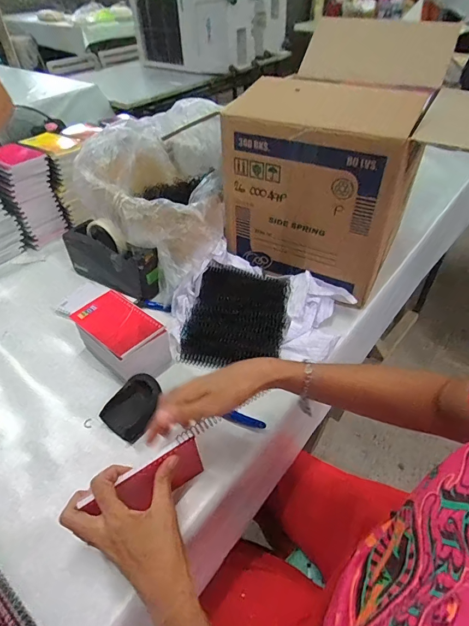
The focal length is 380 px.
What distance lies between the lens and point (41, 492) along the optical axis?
1.497 feet

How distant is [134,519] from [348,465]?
1.076 metres

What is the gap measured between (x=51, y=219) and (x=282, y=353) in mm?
607

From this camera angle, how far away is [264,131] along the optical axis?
0.556 metres

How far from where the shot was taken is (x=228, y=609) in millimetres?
521

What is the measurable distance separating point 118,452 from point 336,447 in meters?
0.970

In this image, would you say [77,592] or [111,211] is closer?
[77,592]

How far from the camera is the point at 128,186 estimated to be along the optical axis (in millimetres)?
759

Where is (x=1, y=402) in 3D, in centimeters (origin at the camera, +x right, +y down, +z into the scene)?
(-34.1, 13.1, 55.2)

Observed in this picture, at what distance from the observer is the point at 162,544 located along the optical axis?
355mm

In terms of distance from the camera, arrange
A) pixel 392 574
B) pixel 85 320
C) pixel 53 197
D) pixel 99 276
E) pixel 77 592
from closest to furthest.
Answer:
pixel 392 574 < pixel 77 592 < pixel 85 320 < pixel 99 276 < pixel 53 197

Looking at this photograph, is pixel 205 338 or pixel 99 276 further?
pixel 99 276

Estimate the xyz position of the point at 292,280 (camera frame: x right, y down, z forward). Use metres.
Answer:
(0.104, -0.058, 0.676)

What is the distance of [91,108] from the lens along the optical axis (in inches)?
74.03

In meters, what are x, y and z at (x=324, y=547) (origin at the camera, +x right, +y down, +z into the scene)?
(0.141, 0.369, 0.594)

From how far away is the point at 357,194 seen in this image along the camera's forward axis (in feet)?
1.765

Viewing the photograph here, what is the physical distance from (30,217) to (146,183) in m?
0.256

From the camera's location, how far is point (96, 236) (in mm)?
699

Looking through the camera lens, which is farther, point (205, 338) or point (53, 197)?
point (53, 197)

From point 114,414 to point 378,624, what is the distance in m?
0.375

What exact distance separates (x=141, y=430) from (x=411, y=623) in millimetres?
361

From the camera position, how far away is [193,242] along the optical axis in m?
0.617

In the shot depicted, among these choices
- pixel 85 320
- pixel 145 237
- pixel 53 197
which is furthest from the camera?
pixel 53 197
